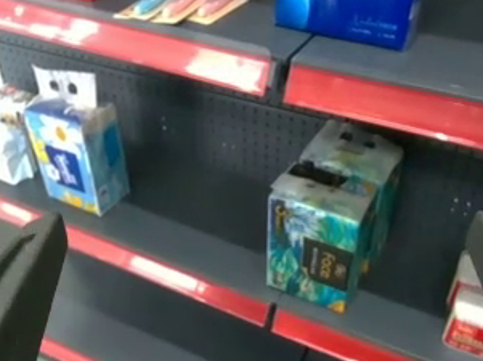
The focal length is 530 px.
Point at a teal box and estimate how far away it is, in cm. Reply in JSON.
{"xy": [318, 215], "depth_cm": 69.4}
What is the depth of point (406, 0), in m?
0.534
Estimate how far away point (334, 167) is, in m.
0.749
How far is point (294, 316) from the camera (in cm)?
79.3
